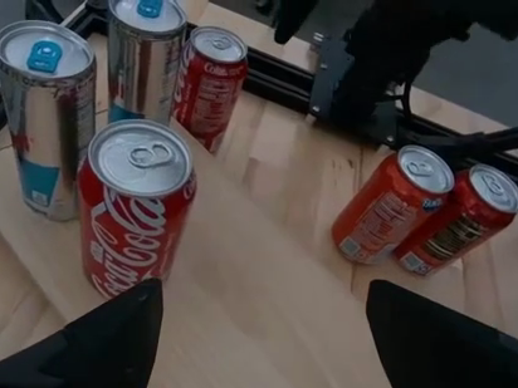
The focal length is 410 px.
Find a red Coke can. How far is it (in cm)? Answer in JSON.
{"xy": [478, 212], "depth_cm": 35.5}
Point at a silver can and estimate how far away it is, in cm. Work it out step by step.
Pixel: (146, 20)
Opposite edges: (108, 62), (179, 62)
Span in pixels = 179 - 108 = 71 px
True span ≈ 5.1 cm
Distance = focal length × true span / span in pixels = 410 × 5.1 / 71 = 29.5 cm
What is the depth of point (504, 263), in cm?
49.8
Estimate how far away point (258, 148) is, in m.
0.488
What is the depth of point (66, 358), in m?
0.063
